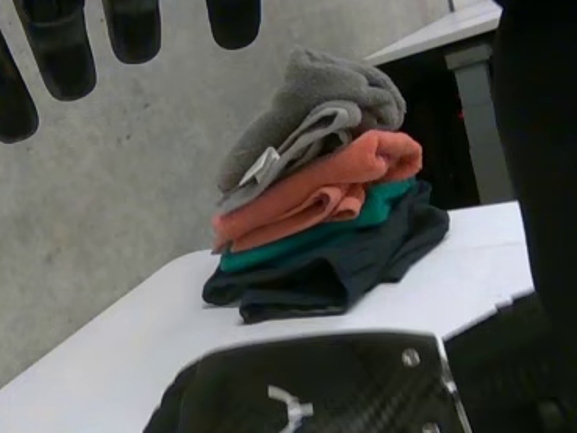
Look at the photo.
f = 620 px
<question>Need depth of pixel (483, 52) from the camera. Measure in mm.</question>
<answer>1675mm.</answer>
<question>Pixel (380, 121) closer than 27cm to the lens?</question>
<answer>No.</answer>
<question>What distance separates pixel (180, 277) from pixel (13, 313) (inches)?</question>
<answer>9.5in.</answer>
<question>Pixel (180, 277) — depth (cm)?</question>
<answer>89.2cm.</answer>
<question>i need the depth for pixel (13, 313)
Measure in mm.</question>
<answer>744mm.</answer>
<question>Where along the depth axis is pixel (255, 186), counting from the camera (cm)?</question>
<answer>64.6cm.</answer>
